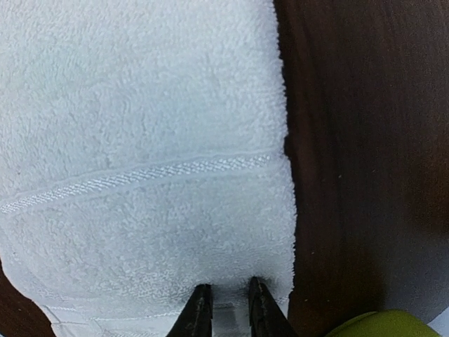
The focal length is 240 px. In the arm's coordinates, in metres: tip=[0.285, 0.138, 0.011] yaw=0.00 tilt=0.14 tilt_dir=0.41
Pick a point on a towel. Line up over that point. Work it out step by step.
Towel: at (147, 185)
Where the gripper would land: (231, 293)
Offset right in the image ≈ -0.025 m
Offset up in the image ≈ 0.053 m
Image right, in the arm's axes = (cos(yaw), sin(yaw)) = (cos(0.00), sin(0.00)) = (1.000, 0.000)
Image up, in the arm's axes = (-sin(yaw), cos(yaw)) = (0.000, 1.000)
Move = offset right × image right + offset up × image up = -0.025 × (1.000, 0.000) + 0.053 × (0.000, 1.000) = (-0.025, 0.053) m
Target = tip + move = (0.285, 0.138) + (-0.025, 0.053) = (0.260, 0.191) m
Distance to move = √((-0.025)² + 0.053²) = 0.059 m
Already lined up (within 0.02 m)? 0.059 ≥ 0.02, so no
